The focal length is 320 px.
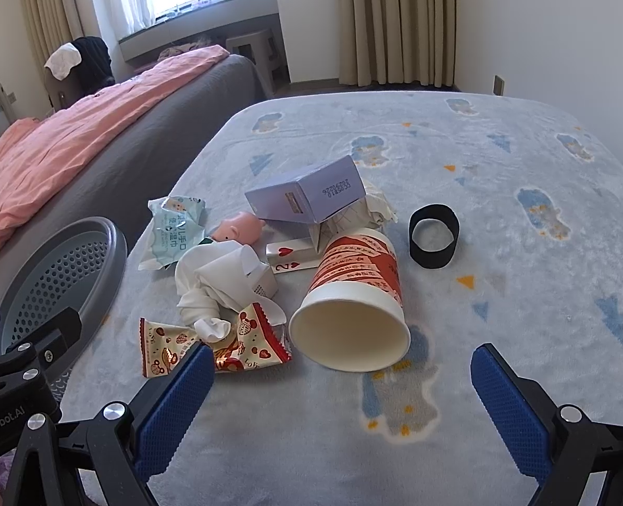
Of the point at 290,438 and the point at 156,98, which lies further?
the point at 156,98

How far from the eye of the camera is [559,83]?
0.597 meters

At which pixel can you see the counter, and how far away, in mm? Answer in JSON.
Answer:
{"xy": [551, 198], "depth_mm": 288}

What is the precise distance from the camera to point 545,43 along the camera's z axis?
609 millimetres

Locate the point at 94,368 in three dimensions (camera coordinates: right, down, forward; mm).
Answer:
(-205, 104, 232)

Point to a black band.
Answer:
(433, 236)

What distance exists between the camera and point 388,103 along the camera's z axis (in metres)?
0.513

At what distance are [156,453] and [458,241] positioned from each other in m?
0.276

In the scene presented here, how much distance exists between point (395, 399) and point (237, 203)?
0.271 meters

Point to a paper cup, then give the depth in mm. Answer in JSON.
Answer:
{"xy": [351, 300], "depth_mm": 162}

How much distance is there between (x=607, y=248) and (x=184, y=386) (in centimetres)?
37.2

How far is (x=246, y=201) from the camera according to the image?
1.188ft

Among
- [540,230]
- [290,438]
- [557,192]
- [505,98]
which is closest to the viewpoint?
[290,438]

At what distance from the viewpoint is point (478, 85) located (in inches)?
48.77

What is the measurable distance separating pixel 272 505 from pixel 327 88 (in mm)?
2073

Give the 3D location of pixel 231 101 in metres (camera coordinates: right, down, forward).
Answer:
(-0.278, -0.501, 0.961)

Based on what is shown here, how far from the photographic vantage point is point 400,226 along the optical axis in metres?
0.294

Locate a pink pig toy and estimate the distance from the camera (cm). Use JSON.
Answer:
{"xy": [238, 228], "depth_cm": 28.4}

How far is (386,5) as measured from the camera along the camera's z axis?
136.3 centimetres

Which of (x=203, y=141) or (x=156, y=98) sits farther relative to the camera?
(x=203, y=141)

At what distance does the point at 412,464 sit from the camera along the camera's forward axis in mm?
154
